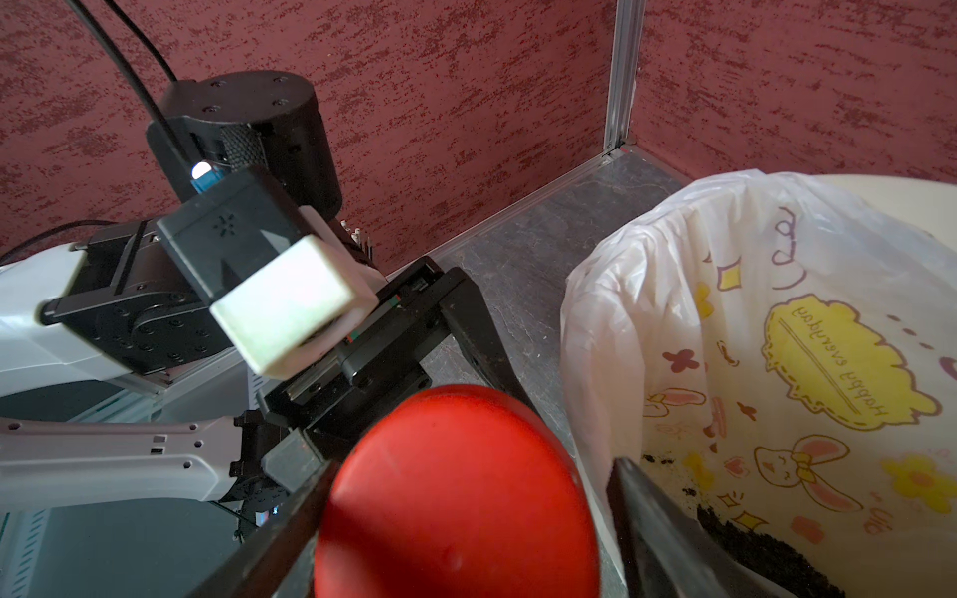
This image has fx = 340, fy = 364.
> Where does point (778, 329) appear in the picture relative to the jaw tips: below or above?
Above.
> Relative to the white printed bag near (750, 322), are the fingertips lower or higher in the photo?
Lower.
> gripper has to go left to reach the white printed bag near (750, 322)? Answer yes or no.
No.
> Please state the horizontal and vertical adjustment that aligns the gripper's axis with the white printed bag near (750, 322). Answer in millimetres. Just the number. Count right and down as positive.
194, 35
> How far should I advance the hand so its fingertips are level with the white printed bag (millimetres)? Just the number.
141
